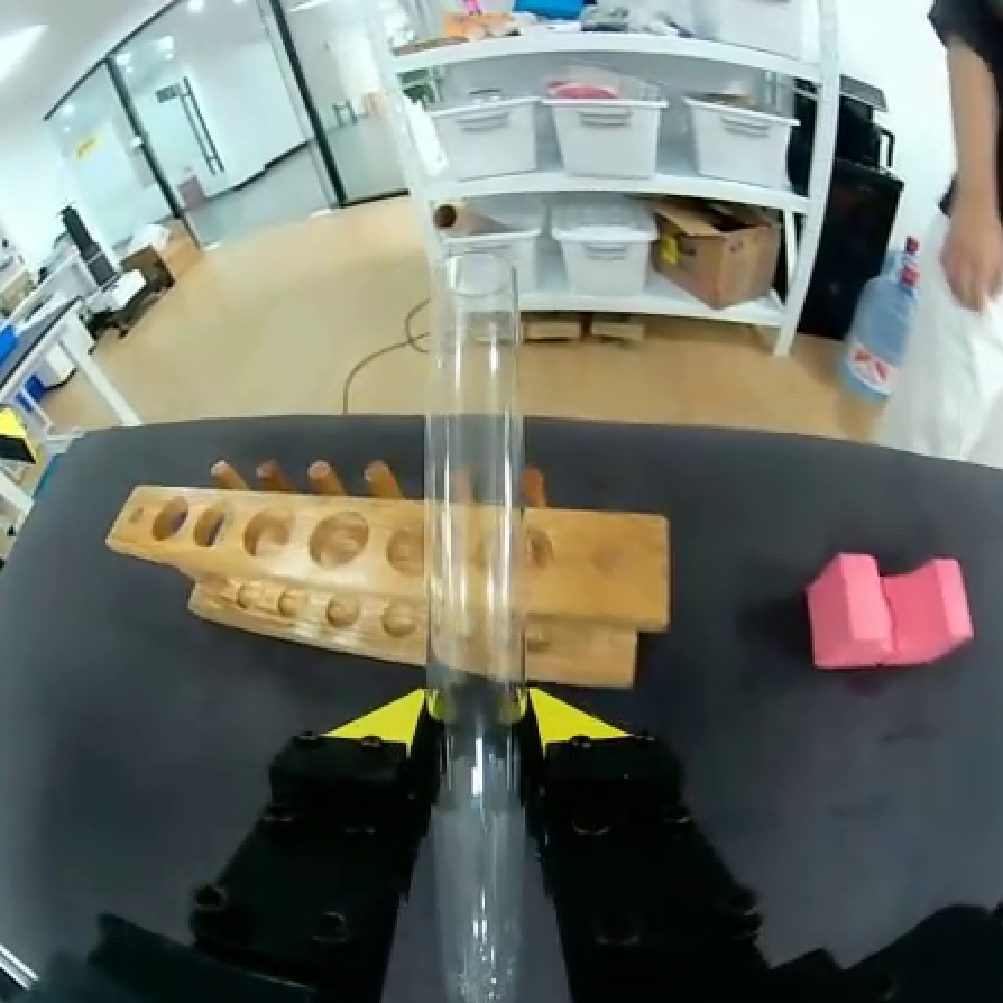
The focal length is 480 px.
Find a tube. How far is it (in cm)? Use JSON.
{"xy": [472, 409], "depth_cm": 10.2}
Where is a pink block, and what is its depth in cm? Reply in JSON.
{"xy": [847, 604], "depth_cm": 15.7}
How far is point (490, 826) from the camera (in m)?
0.084
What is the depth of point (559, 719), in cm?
9.1
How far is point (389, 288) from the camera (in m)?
1.906
